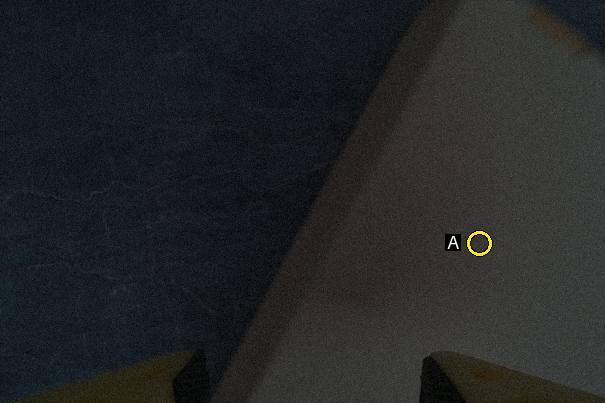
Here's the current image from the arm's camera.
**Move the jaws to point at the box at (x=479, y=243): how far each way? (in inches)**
right 1.7 inches, up 0.5 inches

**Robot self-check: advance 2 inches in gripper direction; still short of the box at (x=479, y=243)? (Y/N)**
N

